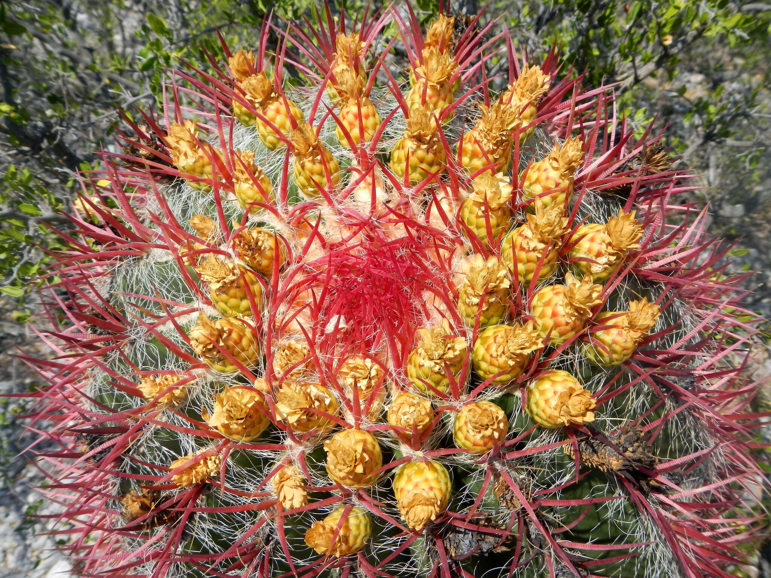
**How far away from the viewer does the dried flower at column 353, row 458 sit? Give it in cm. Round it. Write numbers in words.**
Twenty-seven centimetres.

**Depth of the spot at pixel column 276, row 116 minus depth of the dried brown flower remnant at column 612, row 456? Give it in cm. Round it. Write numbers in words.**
Seven centimetres.

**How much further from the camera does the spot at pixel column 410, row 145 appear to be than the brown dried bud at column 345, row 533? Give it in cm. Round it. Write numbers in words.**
Four centimetres.

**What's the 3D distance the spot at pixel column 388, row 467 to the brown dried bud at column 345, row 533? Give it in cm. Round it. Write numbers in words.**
Four centimetres.

